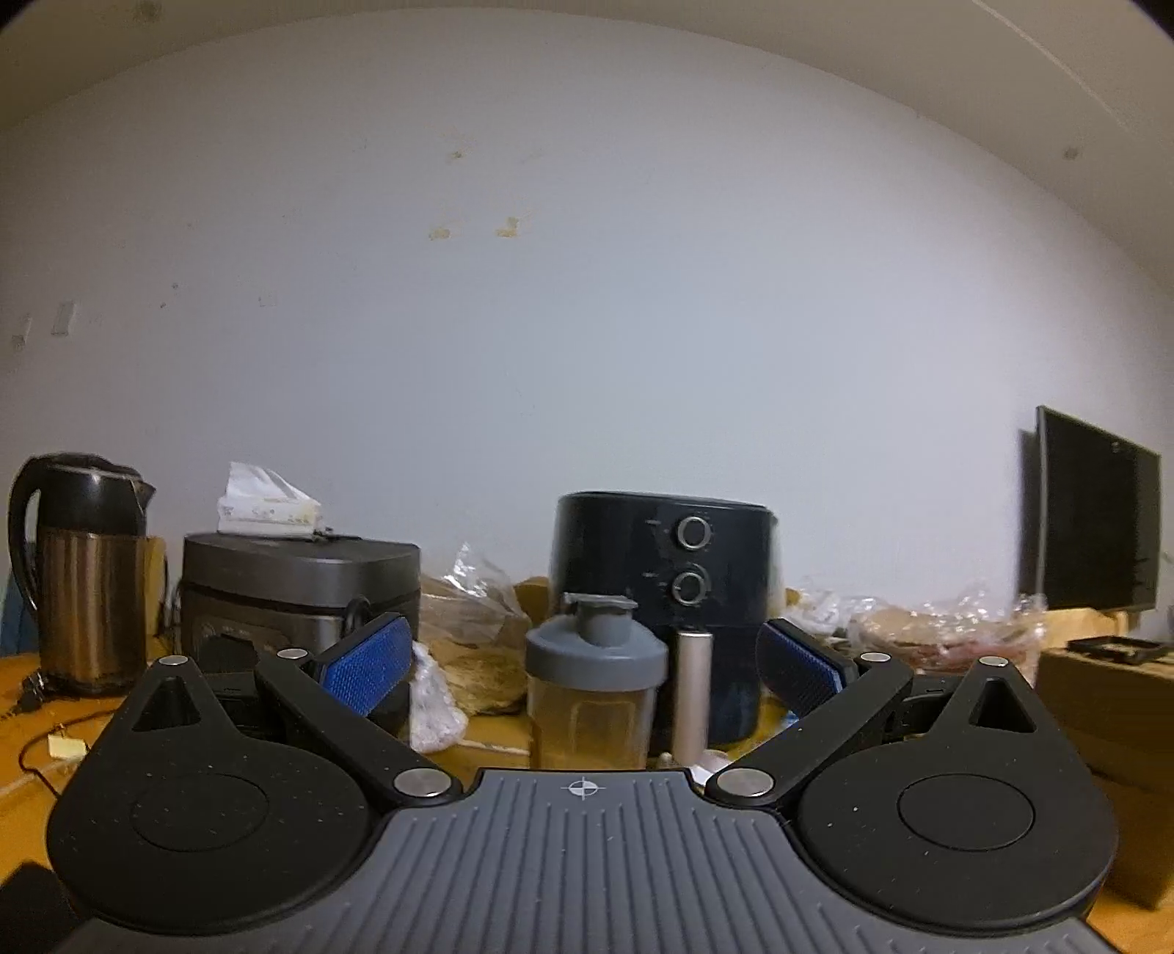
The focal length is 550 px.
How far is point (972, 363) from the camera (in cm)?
116.4
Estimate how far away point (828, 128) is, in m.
1.165
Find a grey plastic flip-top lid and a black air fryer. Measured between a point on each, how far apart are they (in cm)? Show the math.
Grey plastic flip-top lid: at (593, 647), depth ≈ 32.0 cm
Black air fryer: at (690, 561), depth ≈ 55.8 cm
Gap across the image ≈ 10.8 cm
Depth gap = 55.8 - 32.0 = 23.8 cm
Straight-line distance = √(gap across the image² + depth gap²) = √(10.8² + 23.8²) = 26.1 cm
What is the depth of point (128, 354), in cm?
91.0
